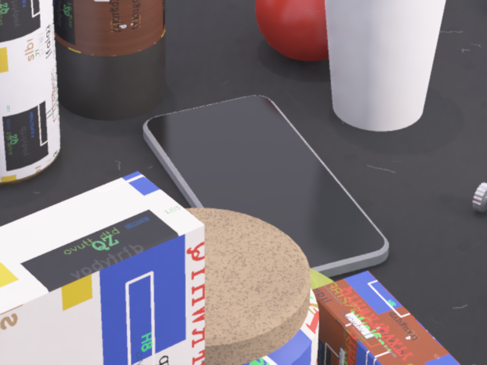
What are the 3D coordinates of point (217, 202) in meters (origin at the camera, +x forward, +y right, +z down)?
(0.889, -0.013, 0.010)

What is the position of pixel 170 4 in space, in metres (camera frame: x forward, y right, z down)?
(1.067, -0.043, -0.105)

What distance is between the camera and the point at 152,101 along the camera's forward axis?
97.0 cm

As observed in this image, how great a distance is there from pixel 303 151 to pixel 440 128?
0.083m

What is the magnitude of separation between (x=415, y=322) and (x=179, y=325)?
14.1 cm

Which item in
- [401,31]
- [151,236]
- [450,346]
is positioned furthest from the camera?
[401,31]

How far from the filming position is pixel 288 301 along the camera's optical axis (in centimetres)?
65.4

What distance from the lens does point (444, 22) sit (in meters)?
1.054

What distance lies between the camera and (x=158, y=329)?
22.76 inches

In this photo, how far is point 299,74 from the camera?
100.5 centimetres

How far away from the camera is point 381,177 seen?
3.028ft

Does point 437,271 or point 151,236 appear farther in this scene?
point 437,271

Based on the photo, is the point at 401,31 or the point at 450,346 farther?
the point at 401,31

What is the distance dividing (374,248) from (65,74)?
0.676 ft

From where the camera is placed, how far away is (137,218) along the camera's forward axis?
0.569m

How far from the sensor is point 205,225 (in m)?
0.692

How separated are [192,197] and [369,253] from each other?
9.7cm

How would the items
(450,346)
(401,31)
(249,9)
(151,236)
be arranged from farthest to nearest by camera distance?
(249,9), (401,31), (450,346), (151,236)

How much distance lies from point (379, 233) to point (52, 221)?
32.7cm

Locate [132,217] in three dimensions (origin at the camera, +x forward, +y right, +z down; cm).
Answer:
(57.0, -3.5, 1.1)

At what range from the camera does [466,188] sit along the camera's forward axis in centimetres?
91.6

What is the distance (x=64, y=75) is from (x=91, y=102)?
0.021 meters
